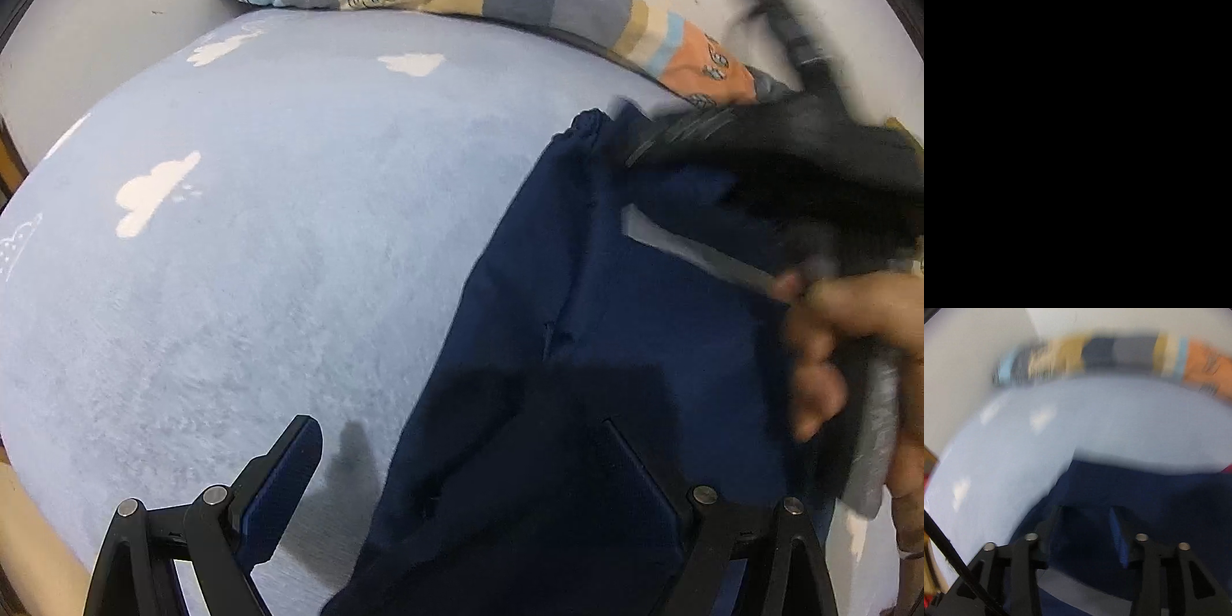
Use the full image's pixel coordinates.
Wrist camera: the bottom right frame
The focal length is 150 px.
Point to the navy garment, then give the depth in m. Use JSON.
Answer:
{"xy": [1171, 497], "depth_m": 0.123}

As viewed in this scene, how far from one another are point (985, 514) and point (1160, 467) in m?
0.26

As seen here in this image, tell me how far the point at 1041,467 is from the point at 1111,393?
0.23m

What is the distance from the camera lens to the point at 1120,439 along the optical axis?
207mm

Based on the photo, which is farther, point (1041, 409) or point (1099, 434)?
point (1041, 409)

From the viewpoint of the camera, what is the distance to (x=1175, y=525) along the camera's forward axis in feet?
0.35

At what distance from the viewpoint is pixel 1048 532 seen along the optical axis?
0.254ft

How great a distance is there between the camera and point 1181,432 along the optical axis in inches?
7.24

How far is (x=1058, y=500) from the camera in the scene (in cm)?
15.3

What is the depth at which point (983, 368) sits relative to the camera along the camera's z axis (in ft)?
1.96

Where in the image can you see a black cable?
(933, 533)

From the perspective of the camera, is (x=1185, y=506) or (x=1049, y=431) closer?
(x=1185, y=506)

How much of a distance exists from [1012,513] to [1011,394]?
1.989 ft

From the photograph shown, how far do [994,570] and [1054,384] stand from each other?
0.52m

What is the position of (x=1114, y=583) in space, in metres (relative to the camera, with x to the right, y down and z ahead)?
(0.030, 0.102, 0.089)

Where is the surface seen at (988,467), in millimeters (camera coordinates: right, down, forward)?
(-184, 8, 258)

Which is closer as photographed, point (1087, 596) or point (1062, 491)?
point (1087, 596)

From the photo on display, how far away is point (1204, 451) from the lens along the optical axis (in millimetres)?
151

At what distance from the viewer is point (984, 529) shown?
6.55 inches
